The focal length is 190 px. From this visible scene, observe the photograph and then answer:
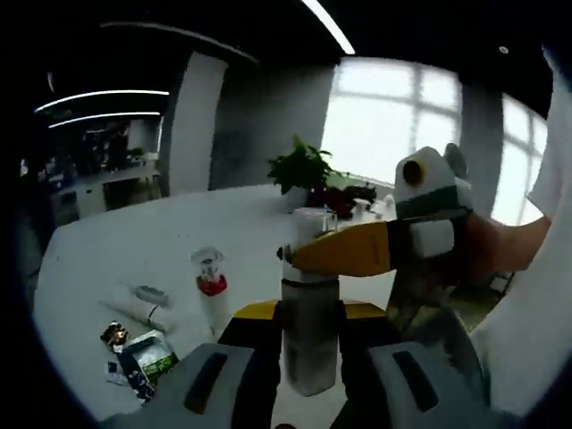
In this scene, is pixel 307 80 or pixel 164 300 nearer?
pixel 164 300

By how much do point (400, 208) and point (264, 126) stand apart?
2.945m

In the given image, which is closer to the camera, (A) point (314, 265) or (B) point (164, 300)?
(A) point (314, 265)

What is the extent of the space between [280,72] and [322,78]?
0.765m

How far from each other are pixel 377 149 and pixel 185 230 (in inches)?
85.42

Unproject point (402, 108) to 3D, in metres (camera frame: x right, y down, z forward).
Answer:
(1.204, -1.369, 1.792)

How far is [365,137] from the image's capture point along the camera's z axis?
6.863ft

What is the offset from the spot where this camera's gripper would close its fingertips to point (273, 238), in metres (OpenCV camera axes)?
(-0.108, 0.013, 0.541)

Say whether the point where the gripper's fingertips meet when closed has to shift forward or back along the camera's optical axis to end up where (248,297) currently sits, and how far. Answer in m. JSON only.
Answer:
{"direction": "forward", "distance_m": 0.251}

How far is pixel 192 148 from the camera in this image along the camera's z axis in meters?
2.254

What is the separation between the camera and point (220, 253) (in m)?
0.231

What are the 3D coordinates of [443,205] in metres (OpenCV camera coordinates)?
(0.117, -0.013, 0.128)

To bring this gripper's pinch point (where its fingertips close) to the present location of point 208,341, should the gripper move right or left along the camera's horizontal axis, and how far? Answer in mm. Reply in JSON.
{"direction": "left", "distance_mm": 161}

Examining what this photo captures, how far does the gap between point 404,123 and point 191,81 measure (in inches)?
112.26

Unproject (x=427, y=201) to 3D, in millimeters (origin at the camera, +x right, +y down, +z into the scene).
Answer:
(110, -17, 143)

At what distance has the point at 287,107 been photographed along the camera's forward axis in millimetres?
2430

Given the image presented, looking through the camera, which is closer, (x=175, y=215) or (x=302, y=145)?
(x=175, y=215)

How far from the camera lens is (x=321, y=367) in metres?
0.085

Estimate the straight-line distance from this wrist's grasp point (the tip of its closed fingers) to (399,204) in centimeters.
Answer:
13.2

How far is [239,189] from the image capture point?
1.302 meters

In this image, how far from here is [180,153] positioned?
2.115 m

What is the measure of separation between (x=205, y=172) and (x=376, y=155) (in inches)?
98.25

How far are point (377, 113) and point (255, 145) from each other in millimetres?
1881

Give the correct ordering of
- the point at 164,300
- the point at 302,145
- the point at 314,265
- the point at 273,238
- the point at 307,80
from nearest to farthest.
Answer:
the point at 314,265 → the point at 164,300 → the point at 273,238 → the point at 302,145 → the point at 307,80

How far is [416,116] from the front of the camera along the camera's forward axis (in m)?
1.738

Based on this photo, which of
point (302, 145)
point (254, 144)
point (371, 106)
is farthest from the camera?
point (254, 144)

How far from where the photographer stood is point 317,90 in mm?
2194
